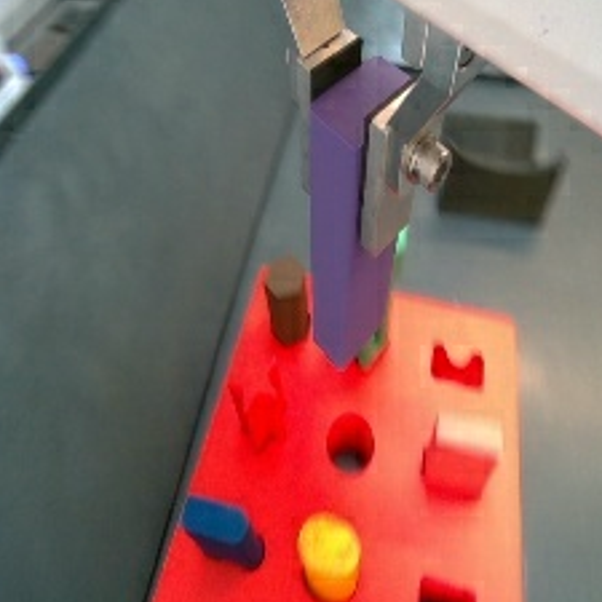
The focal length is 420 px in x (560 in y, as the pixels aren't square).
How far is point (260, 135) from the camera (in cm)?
52.8
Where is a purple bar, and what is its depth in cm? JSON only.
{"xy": [349, 284], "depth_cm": 15.4}
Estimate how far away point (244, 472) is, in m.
0.307
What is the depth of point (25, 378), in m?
0.287
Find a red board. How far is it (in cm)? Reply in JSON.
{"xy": [466, 555], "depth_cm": 27.6}
